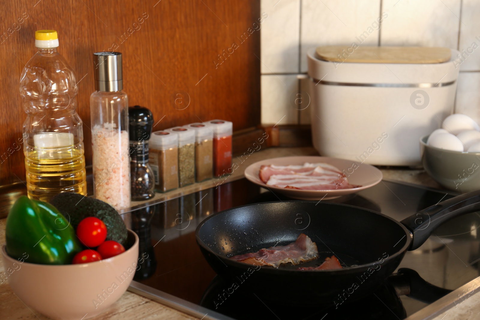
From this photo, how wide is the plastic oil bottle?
About 81 millimetres.
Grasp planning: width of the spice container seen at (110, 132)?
About 50 millimetres.
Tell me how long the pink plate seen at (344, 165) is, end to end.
About 221 millimetres.
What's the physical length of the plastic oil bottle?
About 234 millimetres.
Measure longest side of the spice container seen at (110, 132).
About 230 millimetres.
